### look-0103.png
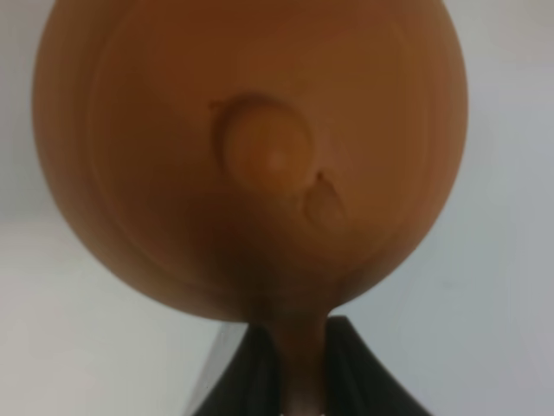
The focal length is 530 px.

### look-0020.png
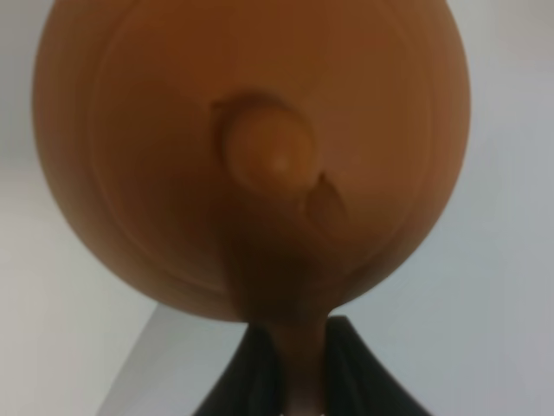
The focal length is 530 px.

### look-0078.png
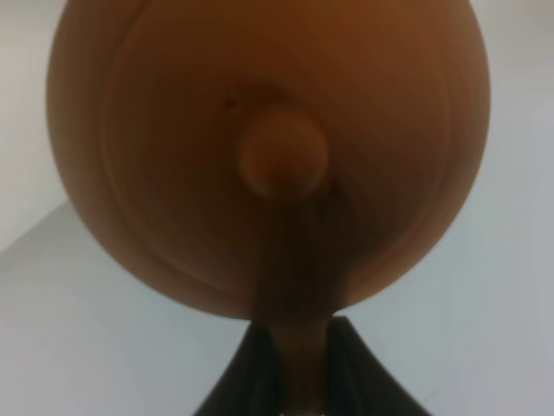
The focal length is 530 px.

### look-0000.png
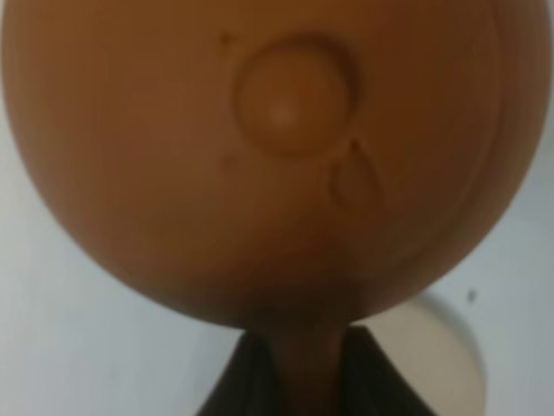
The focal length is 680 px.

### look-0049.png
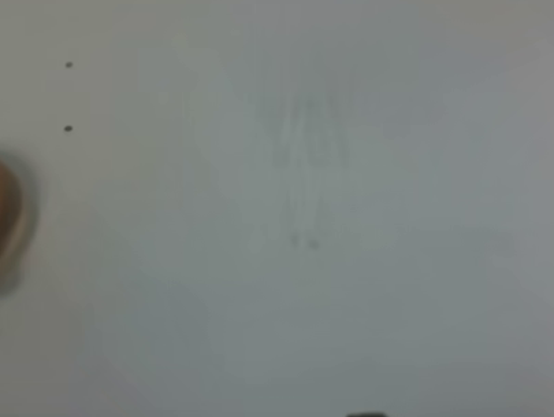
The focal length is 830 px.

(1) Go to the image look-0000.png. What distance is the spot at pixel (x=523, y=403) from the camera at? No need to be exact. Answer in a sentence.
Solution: The distance between the lens and the spot at pixel (x=523, y=403) is 308mm.
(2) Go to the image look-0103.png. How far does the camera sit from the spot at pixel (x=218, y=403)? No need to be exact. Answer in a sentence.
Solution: In camera coordinates, the spot at pixel (x=218, y=403) has a depth of 83mm.
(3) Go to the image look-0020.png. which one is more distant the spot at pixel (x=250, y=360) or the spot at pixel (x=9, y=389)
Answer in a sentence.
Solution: For the spot at pixel (x=250, y=360) versus the spot at pixel (x=9, y=389), the deeper object is the spot at pixel (x=9, y=389).
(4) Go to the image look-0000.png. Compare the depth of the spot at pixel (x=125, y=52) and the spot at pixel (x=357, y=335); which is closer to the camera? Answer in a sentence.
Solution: The spot at pixel (x=125, y=52) and the spot at pixel (x=357, y=335) differ in depth, and the closer of them is the spot at pixel (x=357, y=335).
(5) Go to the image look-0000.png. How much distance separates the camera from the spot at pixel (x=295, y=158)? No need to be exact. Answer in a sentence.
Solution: The z-distance from the camera to the spot at pixel (x=295, y=158) is 153mm.
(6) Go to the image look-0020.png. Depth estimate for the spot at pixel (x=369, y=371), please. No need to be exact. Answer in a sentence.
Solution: Measured from the camera, the spot at pixel (x=369, y=371) is 90mm away.
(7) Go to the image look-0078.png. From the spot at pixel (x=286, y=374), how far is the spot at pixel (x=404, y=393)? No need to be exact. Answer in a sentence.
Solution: The straight-line distance between the spot at pixel (x=286, y=374) and the spot at pixel (x=404, y=393) is 34mm.
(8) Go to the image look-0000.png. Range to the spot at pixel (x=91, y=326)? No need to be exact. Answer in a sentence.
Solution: From the lens, the spot at pixel (x=91, y=326) is about 265mm away.
